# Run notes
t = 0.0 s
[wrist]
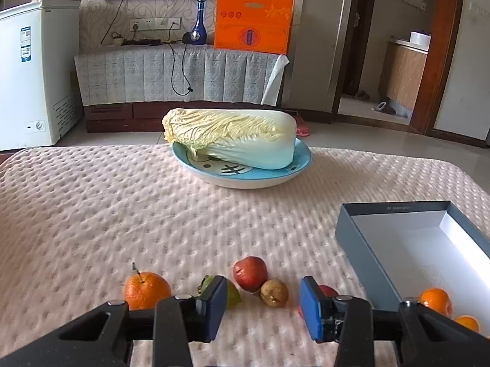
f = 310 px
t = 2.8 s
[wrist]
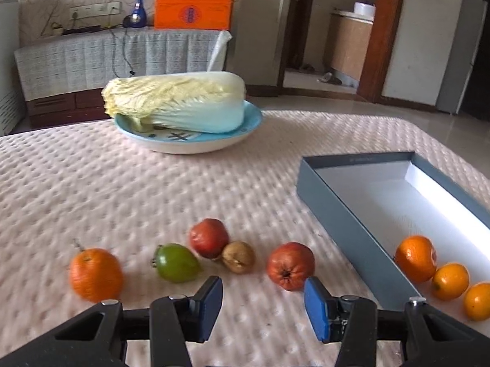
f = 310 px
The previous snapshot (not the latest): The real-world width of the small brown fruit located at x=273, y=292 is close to 2.4 centimetres.
